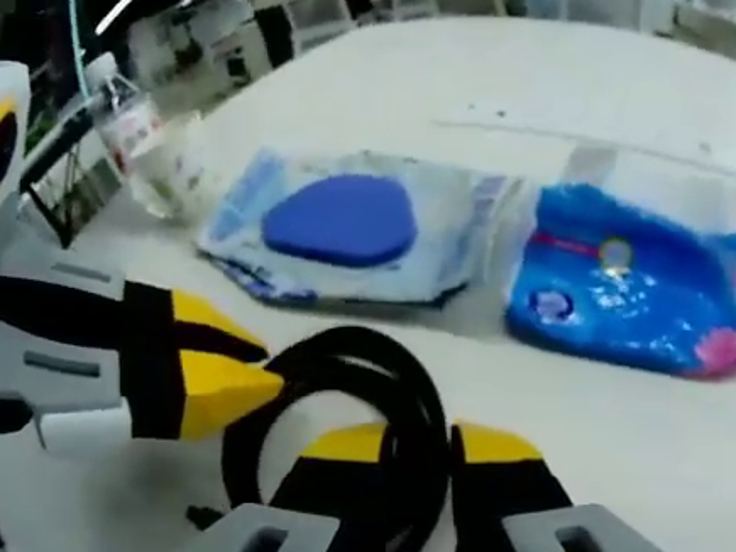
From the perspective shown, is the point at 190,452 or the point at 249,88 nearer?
the point at 190,452

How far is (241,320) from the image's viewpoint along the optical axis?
0.203 m

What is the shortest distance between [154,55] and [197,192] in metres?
5.660

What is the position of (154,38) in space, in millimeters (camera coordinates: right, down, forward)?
(-3288, -3382, 3706)

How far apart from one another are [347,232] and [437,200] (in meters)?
0.057

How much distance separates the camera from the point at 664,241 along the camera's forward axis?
127 mm

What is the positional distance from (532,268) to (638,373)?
2.79 inches

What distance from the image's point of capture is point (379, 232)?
0.657 ft

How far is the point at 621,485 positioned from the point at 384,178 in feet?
0.720

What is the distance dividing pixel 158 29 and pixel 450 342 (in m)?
5.945

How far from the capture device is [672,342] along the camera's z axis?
0.371ft

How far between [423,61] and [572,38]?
11.67 inches

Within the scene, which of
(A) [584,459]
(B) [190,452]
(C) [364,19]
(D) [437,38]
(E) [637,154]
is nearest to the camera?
(A) [584,459]

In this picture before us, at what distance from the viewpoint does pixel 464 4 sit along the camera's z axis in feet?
4.824

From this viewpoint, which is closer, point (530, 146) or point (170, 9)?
point (530, 146)

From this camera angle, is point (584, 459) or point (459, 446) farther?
point (584, 459)

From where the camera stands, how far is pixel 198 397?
101 mm

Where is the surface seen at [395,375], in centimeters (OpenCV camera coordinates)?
(1.1, 4.4, 15.4)

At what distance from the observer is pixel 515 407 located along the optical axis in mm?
131

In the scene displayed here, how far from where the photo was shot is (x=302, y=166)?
0.923 feet

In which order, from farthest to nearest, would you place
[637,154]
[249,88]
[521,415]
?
[249,88] → [637,154] → [521,415]

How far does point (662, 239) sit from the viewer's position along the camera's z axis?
12.7 centimetres

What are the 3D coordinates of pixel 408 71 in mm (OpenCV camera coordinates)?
(48, -276, 429)
